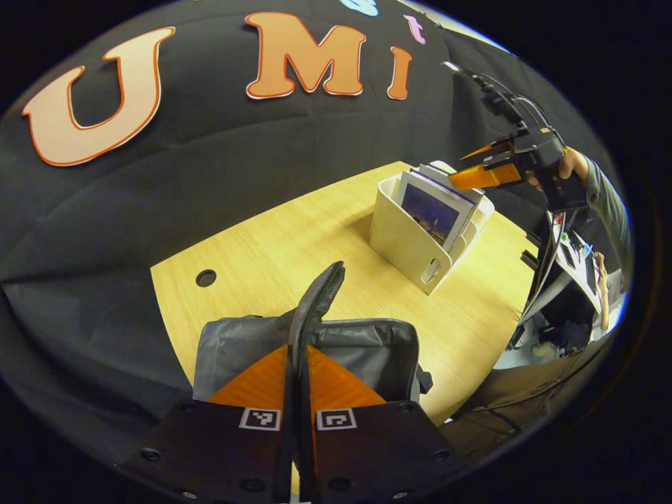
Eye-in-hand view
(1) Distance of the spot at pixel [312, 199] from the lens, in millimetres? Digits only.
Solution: 750
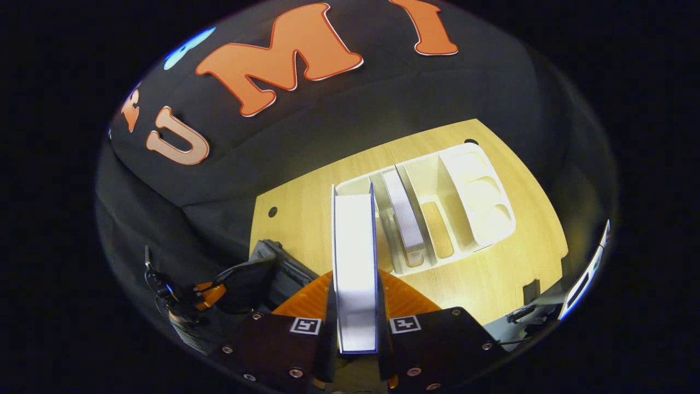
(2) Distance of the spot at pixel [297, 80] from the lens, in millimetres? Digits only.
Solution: 325
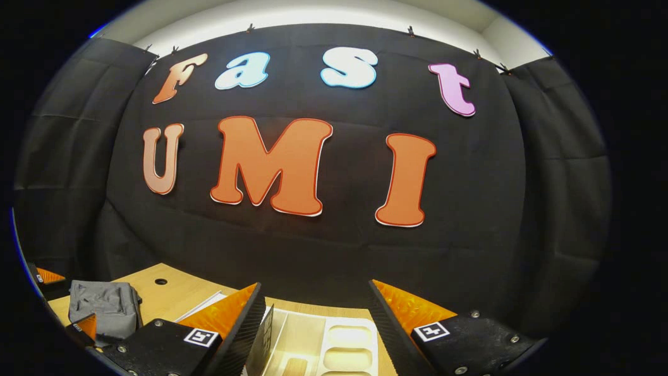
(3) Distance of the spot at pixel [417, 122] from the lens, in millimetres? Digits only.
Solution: 564
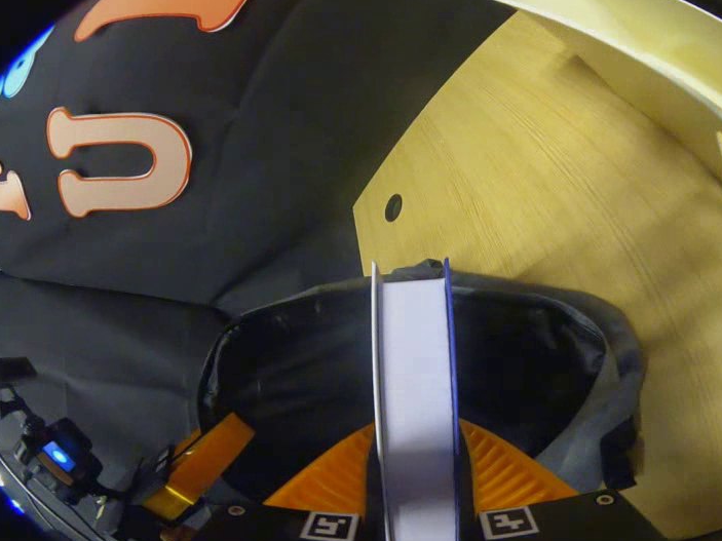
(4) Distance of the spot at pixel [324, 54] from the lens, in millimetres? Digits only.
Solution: 406
